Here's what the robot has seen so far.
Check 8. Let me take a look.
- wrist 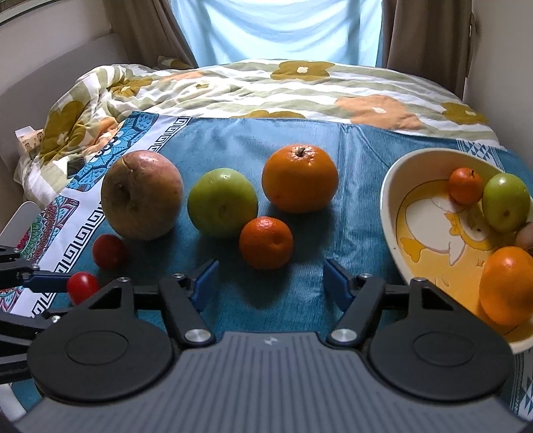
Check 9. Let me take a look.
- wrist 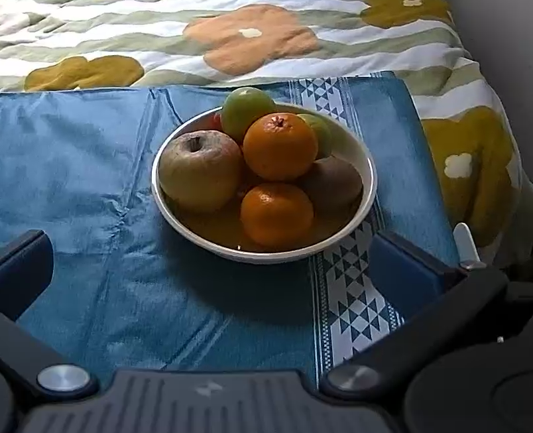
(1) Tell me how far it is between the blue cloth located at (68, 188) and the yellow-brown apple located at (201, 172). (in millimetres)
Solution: 154
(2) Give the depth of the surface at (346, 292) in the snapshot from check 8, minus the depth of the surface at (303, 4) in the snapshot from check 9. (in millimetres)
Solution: -1025
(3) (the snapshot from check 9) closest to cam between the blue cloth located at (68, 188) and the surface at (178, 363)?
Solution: surface at (178, 363)
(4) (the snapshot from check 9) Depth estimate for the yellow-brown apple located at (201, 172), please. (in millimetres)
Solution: 402
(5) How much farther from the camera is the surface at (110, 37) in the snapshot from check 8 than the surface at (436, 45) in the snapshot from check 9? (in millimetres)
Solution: 160
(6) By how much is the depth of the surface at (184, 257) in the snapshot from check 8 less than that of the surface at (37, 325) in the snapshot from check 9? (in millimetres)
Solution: 175
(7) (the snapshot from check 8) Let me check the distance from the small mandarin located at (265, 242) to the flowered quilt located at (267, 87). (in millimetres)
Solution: 913
